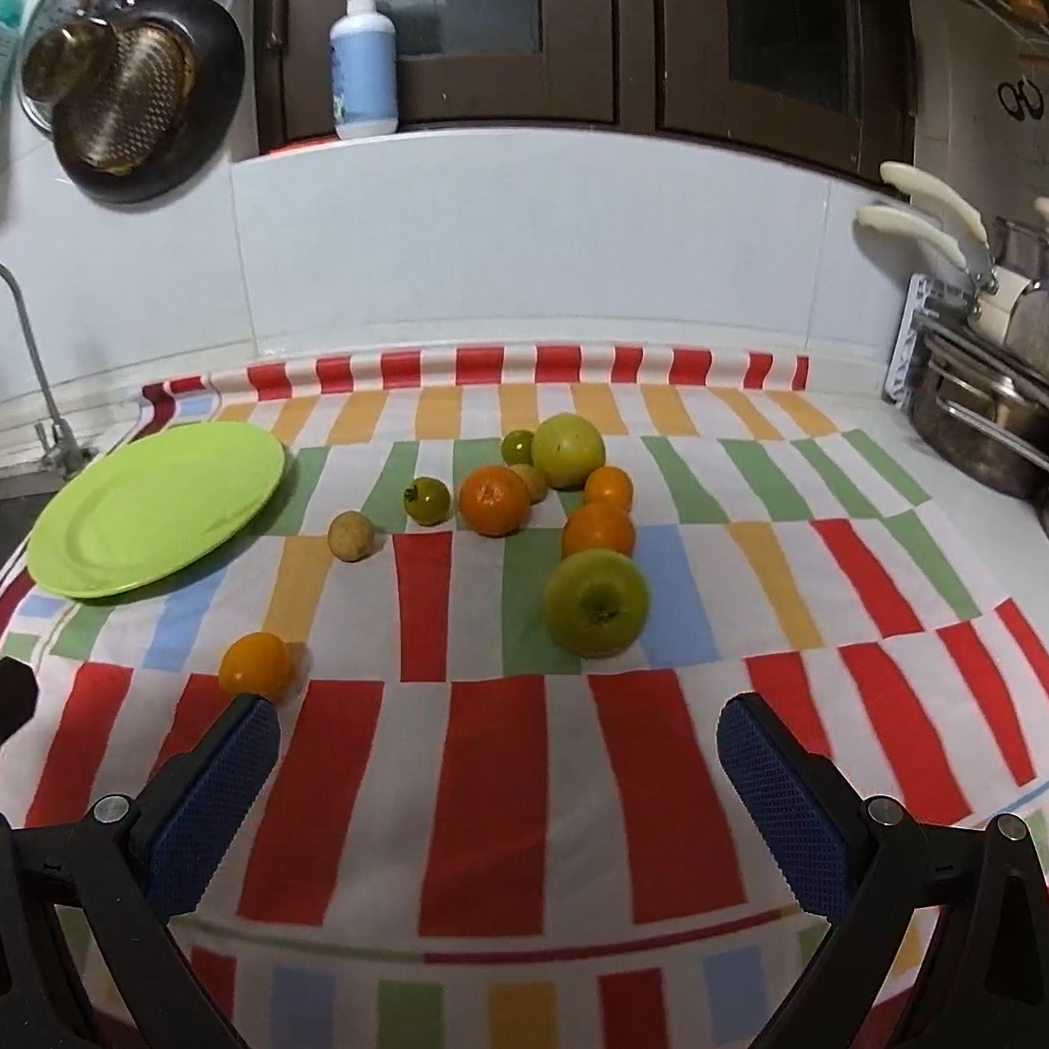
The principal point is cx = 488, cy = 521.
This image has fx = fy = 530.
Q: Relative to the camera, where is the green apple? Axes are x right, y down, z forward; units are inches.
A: (1.7, 1.1, 8.9)
